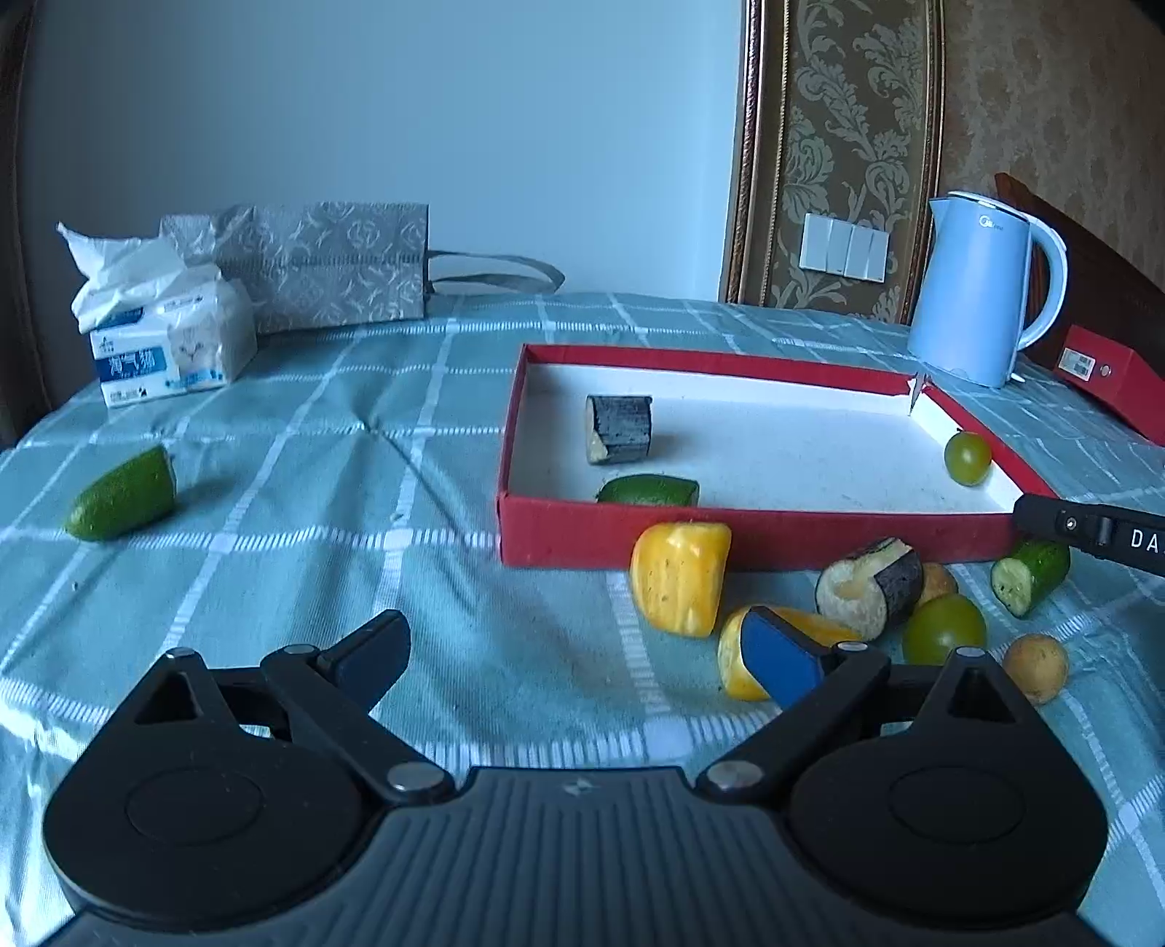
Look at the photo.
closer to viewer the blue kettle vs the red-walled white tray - the red-walled white tray
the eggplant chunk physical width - 1.3 inches
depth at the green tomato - 11.2 inches
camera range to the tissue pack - 12.7 inches
